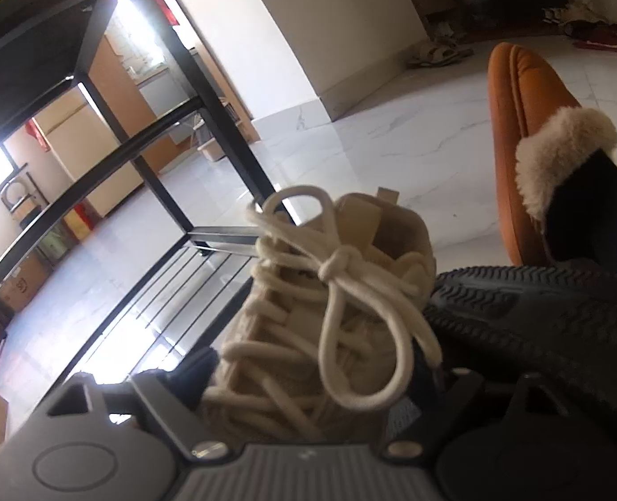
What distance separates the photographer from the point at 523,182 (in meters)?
0.212

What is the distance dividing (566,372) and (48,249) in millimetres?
2985

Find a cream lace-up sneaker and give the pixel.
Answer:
(326,320)

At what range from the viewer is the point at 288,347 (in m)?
0.108

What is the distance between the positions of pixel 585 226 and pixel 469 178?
24.8 cm

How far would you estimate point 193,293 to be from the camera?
1.767 ft

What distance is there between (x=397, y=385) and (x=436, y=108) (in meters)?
0.810

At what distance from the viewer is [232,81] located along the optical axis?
1120 mm

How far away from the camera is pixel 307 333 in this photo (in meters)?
0.108

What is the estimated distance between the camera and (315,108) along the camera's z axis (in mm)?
997

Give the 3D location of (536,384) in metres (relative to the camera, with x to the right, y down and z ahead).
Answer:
(0.067, 0.037, 0.073)

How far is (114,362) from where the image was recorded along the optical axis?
482 mm

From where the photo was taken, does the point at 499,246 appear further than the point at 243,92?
No

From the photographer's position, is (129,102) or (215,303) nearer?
(215,303)

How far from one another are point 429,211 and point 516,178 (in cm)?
19.6

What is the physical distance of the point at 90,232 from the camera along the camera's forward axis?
2.239 metres

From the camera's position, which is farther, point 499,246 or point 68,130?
point 68,130

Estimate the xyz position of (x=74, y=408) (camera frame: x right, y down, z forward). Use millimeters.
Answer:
(-64, 42, 65)
